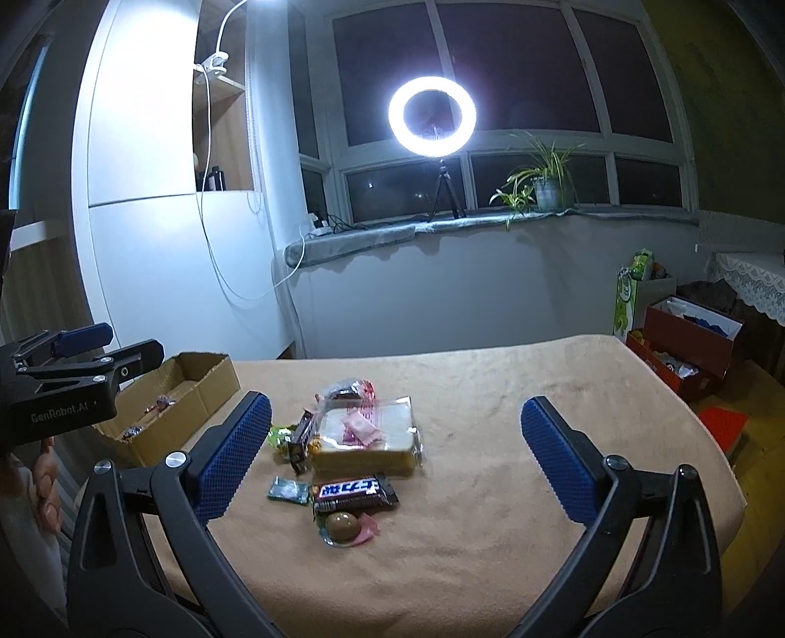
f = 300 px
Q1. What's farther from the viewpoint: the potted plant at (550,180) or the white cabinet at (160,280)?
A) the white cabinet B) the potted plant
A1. B) the potted plant

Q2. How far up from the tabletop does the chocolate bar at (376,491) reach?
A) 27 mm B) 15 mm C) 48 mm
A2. A) 27 mm

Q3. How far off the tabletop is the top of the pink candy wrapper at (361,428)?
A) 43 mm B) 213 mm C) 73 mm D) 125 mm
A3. A) 43 mm

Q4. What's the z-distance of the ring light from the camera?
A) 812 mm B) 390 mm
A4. A) 812 mm

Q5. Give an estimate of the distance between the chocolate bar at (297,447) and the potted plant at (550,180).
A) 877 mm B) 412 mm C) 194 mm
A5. A) 877 mm

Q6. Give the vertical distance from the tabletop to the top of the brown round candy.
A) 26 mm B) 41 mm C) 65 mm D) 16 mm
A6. D) 16 mm

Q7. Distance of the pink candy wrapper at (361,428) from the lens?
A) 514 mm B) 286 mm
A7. B) 286 mm

